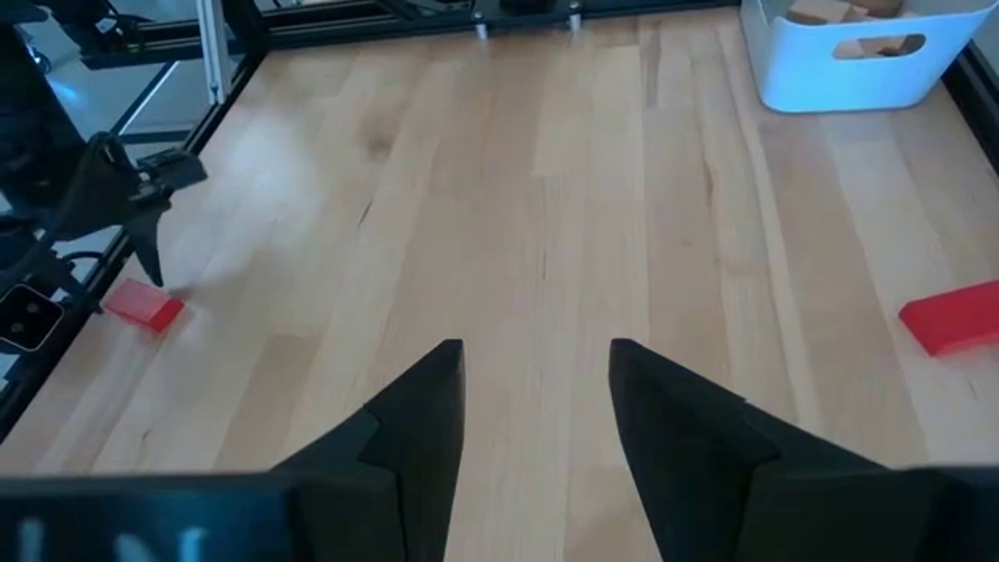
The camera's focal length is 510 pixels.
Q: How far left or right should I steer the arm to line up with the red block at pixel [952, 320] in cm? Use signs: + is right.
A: +25.3
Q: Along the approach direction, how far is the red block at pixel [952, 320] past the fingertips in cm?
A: 16.9
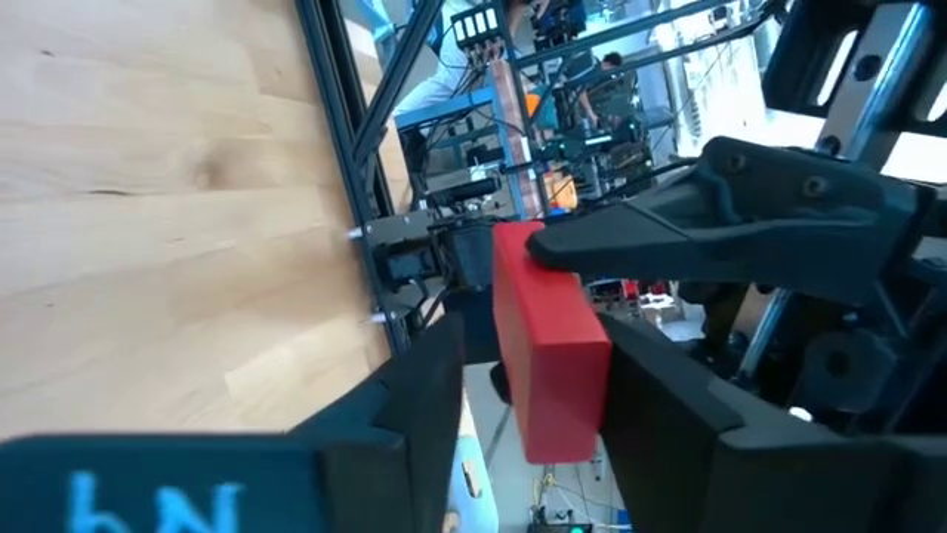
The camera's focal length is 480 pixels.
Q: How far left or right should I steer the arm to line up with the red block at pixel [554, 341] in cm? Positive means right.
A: +0.6
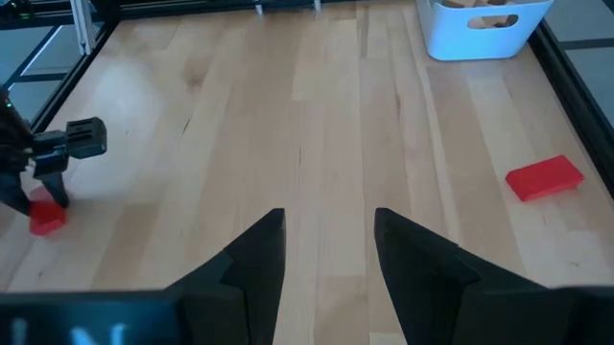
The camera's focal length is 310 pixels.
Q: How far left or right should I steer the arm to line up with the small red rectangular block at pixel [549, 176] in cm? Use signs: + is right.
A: +23.5
